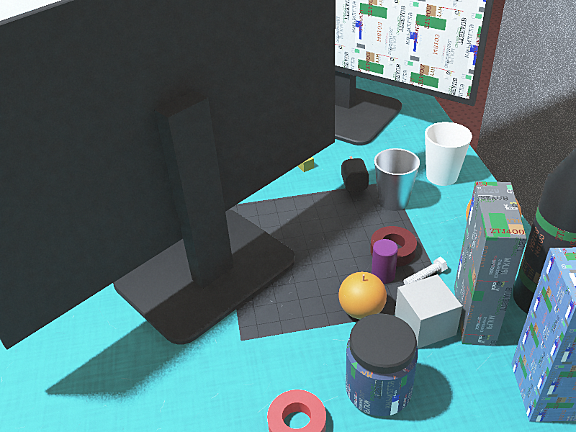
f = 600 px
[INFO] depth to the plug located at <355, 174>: 951 millimetres
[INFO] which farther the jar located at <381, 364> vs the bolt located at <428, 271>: the bolt
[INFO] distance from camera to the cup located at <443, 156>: 931 millimetres
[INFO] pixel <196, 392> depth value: 707 millimetres
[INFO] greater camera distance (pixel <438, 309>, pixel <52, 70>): pixel <438, 309>
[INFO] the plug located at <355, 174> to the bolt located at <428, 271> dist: 212 millimetres
